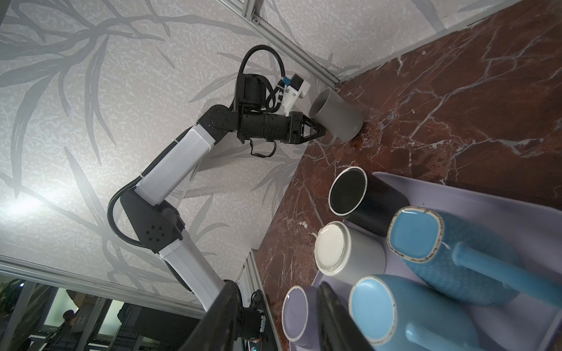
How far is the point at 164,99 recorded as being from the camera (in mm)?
670

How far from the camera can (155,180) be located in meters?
0.39

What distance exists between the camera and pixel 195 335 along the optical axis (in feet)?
0.20

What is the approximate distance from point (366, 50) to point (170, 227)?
0.68 metres

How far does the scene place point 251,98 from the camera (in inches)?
17.19

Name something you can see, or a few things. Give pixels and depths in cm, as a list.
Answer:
- grey mug (337, 115): 46.6 cm

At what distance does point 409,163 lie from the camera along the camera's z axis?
0.35m

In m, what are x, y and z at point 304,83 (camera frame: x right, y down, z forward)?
(0.071, -0.201, 0.455)

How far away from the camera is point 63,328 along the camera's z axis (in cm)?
186.3

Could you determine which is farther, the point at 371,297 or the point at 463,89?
the point at 463,89

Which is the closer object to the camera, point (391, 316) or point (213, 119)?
point (391, 316)

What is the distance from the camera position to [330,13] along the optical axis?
531 millimetres

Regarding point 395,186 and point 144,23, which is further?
point 144,23

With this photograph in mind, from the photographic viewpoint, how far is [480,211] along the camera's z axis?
235 mm

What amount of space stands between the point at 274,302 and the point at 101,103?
77.2 centimetres

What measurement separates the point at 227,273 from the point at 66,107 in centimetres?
76.4

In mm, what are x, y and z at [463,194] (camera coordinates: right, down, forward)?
(242, 21, 252)

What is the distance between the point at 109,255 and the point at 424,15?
1117 mm
